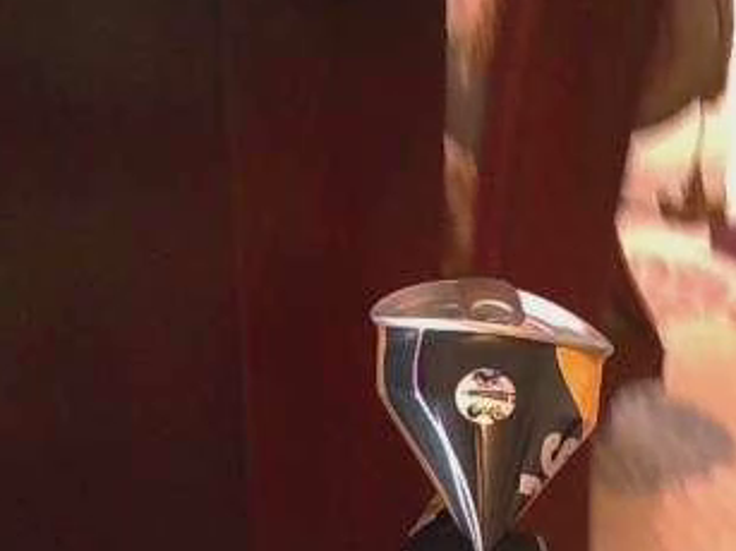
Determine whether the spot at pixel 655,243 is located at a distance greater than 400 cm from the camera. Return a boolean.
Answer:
False
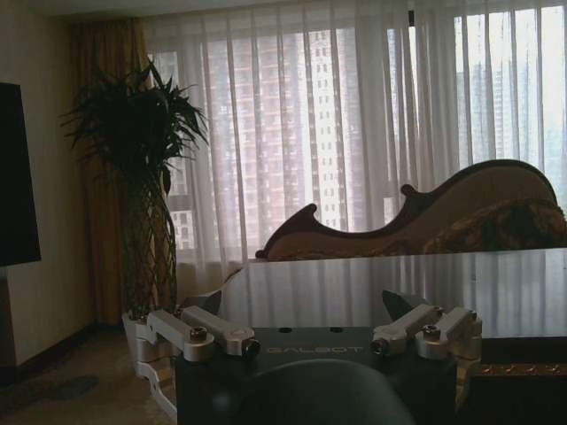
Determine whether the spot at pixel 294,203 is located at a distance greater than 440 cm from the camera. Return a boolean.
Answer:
False
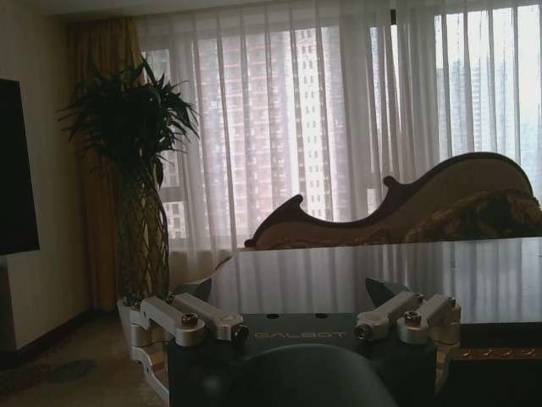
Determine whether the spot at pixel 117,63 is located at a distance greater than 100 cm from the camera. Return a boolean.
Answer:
True
